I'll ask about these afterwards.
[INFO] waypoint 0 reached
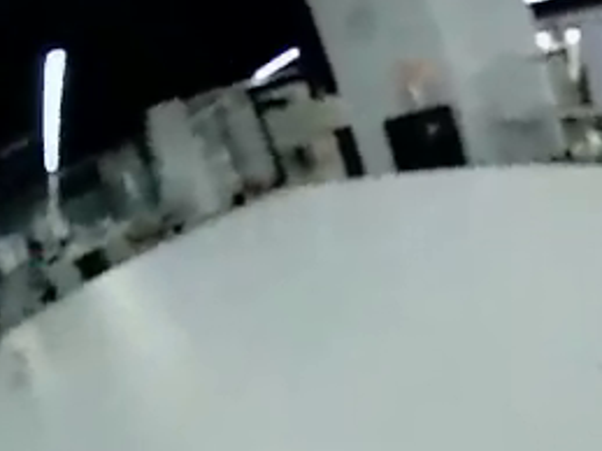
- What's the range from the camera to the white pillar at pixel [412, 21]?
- 2.64 meters, roughly.
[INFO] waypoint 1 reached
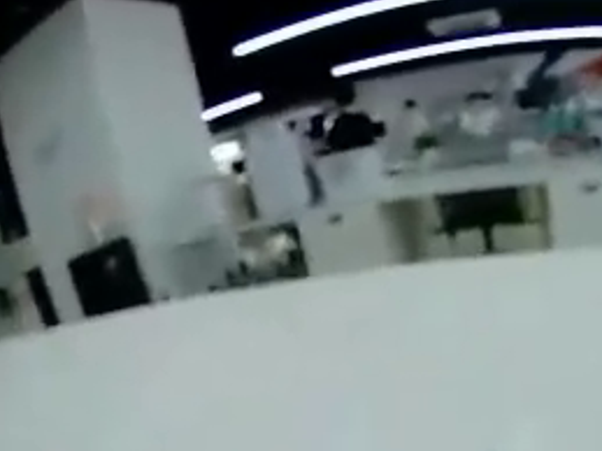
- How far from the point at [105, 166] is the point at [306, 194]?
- I'd say 1.23 meters.
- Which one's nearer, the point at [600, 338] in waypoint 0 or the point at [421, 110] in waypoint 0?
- The point at [600, 338] in waypoint 0, by the look of it.
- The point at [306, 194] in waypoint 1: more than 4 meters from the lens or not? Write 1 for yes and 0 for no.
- 0
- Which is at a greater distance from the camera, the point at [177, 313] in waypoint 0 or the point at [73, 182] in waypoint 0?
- The point at [73, 182] in waypoint 0.
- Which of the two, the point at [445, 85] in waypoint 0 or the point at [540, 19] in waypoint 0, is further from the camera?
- The point at [540, 19] in waypoint 0 is further away.
